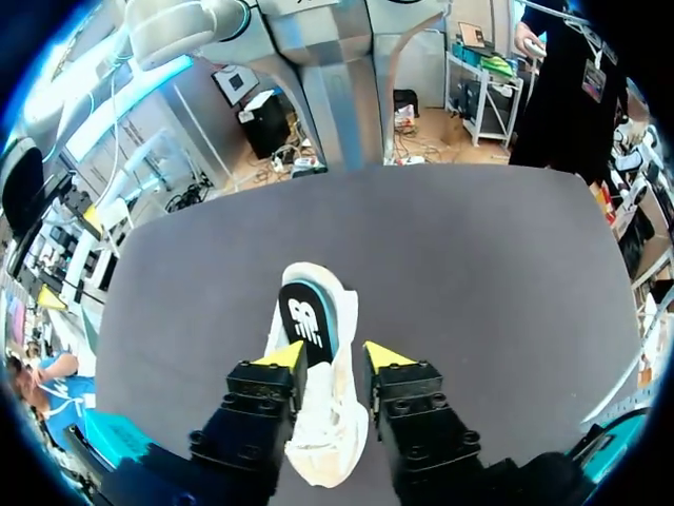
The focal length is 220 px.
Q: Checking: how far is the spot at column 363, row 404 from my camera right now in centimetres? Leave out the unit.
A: 24.7
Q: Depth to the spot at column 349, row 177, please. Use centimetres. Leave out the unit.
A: 45.6
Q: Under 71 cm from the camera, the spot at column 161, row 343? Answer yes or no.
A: yes
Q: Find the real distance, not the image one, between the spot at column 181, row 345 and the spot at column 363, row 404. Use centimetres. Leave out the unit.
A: 35.6
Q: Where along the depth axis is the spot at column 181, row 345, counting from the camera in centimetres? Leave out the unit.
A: 34.1
